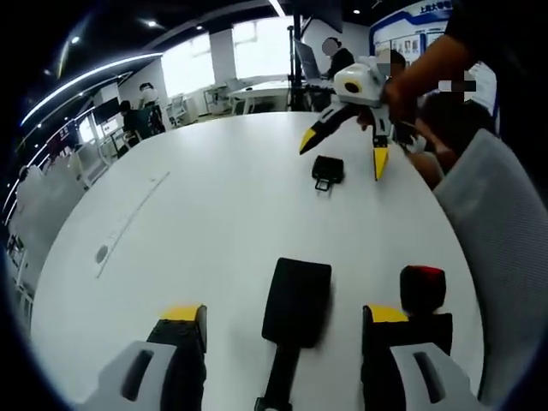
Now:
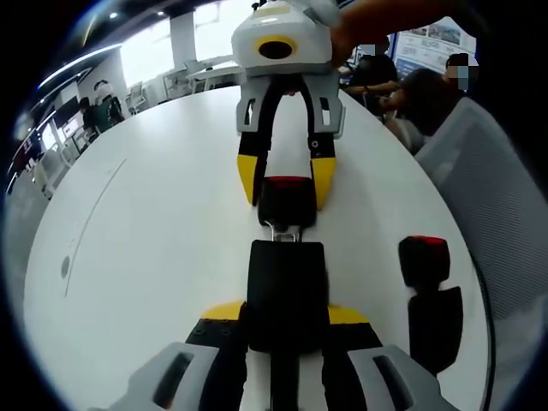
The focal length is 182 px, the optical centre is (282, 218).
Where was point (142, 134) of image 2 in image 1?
[187, 148]
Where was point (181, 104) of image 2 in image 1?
[224, 124]
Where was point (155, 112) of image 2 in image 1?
[199, 129]
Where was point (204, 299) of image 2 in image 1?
[232, 294]
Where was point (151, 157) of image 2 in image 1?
[196, 172]
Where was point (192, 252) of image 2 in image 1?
[228, 257]
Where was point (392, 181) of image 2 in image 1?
[407, 213]
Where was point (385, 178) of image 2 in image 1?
[401, 210]
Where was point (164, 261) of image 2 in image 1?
[203, 261]
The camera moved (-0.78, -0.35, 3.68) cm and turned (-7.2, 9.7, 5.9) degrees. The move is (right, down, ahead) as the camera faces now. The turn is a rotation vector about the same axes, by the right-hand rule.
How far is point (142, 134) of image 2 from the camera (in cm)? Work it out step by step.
In image 1: (187, 148)
Lens distortion: too large to triangulate
Estimated depth: about 32.7 cm
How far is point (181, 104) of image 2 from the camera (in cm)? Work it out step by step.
In image 1: (224, 124)
Lens distortion: too large to triangulate
Estimated depth: about 45.0 cm
